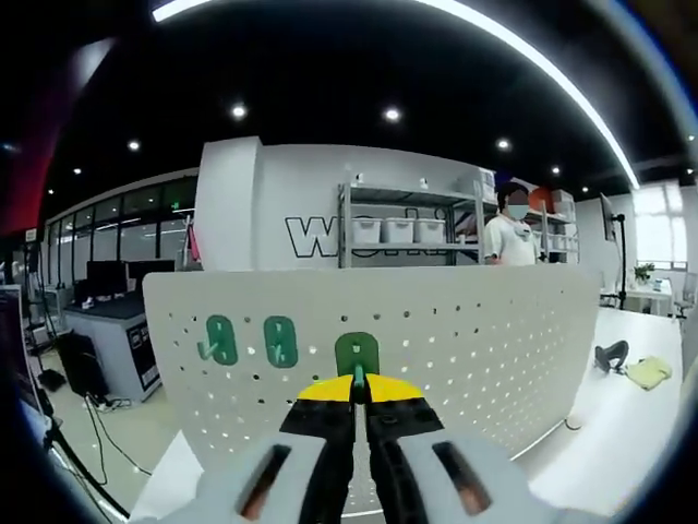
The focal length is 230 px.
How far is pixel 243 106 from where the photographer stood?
1.774 metres

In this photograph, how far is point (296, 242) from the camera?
99.34 inches

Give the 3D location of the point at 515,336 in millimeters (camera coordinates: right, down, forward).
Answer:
(185, 80, 210)

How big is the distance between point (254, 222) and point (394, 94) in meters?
2.102

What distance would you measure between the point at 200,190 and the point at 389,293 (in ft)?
8.840

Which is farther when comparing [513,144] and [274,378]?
[513,144]

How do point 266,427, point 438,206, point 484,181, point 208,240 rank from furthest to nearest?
point 438,206, point 484,181, point 208,240, point 266,427

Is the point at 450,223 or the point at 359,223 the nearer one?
the point at 359,223

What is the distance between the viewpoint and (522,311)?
21.0 centimetres

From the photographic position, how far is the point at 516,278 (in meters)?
0.206

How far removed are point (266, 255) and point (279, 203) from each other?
61.9 centimetres

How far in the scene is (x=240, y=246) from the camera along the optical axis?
7.062ft

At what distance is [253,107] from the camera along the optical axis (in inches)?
77.34

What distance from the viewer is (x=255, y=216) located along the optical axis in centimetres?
236.4

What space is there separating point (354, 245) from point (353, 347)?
1963 millimetres

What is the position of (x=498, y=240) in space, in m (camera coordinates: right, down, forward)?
(0.925, -0.173, 1.265)

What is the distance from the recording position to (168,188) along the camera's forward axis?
255.7cm
